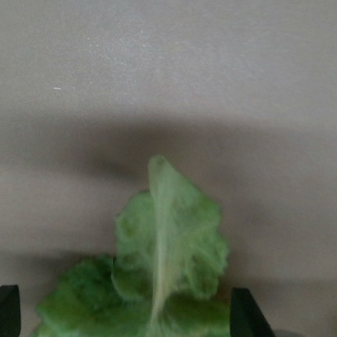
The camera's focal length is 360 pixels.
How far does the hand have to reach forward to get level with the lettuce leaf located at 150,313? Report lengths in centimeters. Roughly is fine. 2
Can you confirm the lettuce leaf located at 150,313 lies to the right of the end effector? Yes
